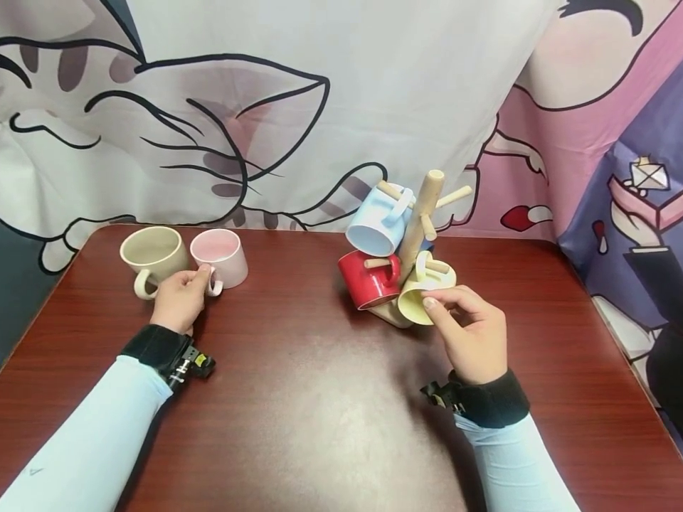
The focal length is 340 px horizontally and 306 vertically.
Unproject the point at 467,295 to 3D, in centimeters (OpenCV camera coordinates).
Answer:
(14.8, 5.1, 39.5)

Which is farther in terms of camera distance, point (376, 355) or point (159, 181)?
point (159, 181)

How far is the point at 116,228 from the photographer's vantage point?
71.1 centimetres

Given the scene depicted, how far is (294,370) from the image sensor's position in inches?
21.15

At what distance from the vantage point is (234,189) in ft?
2.107

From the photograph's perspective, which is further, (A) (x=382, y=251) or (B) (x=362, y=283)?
(B) (x=362, y=283)

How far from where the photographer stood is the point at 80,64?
45.2cm

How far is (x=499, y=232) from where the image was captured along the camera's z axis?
0.748 metres

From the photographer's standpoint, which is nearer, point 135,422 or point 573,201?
point 135,422

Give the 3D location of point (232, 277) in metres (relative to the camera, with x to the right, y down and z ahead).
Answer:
(-0.197, 0.044, 0.622)

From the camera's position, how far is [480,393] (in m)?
0.352

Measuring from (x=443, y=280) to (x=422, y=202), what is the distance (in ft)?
0.551

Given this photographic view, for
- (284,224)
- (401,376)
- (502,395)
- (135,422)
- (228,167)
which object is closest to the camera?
(502,395)

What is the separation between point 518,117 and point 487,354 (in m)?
0.424

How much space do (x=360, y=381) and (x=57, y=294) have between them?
1.783ft

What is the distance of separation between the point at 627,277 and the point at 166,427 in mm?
776

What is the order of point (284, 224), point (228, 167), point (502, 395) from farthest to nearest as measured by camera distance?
point (284, 224) → point (228, 167) → point (502, 395)

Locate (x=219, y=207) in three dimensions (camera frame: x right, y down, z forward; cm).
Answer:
(-24.1, -10.7, 67.7)

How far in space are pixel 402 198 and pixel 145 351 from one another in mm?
385

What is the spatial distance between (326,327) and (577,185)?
509mm

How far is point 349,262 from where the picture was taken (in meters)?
0.562

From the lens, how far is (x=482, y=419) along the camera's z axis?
0.360 meters

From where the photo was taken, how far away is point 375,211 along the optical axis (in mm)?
469
